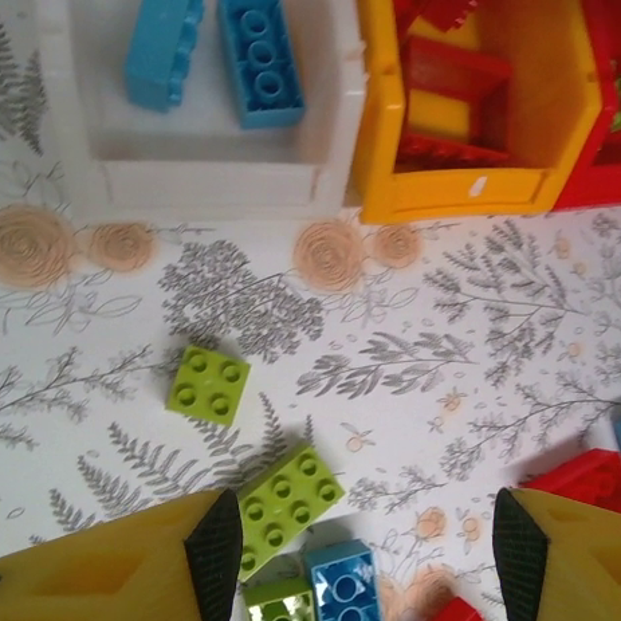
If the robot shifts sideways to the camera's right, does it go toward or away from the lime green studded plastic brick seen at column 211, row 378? away from
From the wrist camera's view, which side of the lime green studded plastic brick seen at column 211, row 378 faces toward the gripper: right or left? right
